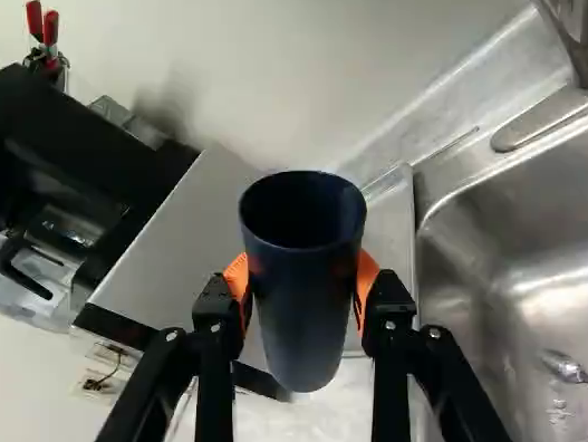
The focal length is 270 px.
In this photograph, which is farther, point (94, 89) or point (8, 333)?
point (8, 333)

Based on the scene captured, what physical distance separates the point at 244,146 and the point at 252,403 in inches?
20.45

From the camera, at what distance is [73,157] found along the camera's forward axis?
400 millimetres

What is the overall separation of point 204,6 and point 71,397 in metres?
1.00

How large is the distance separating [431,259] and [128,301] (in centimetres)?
42.0

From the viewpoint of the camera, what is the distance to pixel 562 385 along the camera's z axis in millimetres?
329

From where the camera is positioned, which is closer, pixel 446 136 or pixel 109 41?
pixel 446 136

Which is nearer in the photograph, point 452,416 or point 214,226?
point 452,416

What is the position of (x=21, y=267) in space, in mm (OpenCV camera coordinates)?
(-497, 84, 490)

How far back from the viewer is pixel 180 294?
1.240 ft

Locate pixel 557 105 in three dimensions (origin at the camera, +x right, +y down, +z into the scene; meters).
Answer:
(0.320, -0.140, 0.305)

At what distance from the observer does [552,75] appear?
340 mm

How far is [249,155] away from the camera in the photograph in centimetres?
62.7

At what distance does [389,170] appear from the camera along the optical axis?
1.632ft

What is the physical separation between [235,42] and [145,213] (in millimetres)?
323

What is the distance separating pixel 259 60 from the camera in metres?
0.46

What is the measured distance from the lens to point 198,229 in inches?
17.04
